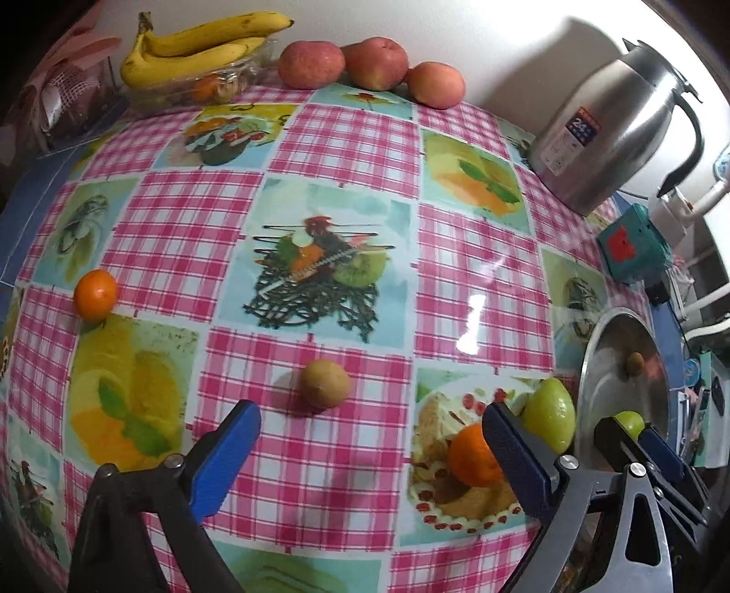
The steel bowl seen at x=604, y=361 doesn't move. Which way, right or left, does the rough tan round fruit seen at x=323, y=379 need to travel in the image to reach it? Right.
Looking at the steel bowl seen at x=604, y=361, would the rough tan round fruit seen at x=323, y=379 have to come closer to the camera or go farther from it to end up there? Farther.
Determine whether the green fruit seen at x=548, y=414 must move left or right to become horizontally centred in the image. Left.
